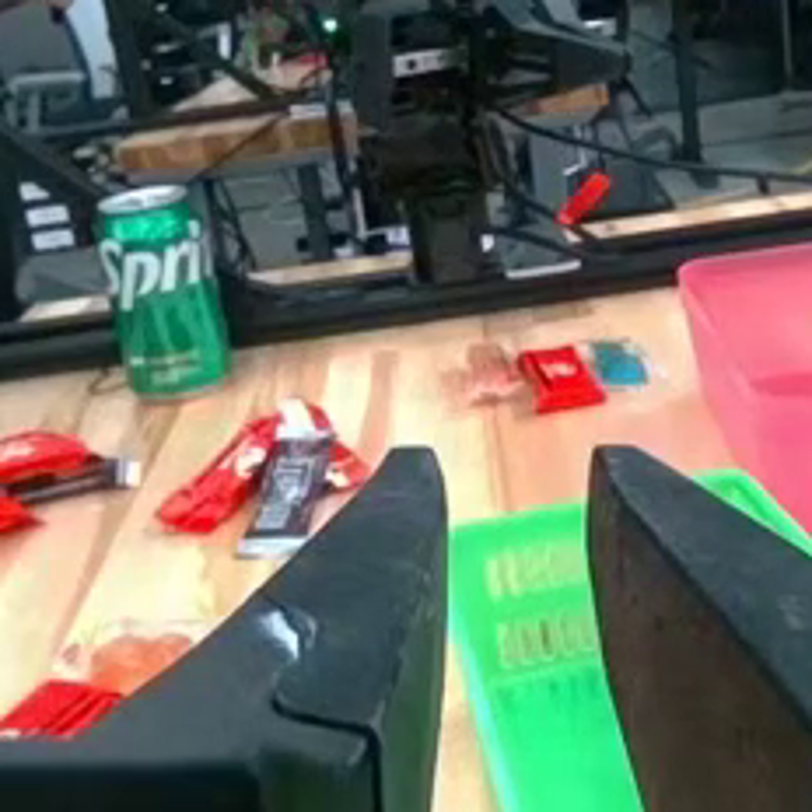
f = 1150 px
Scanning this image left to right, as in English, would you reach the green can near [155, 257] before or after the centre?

before

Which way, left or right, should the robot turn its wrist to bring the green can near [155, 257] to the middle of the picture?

left

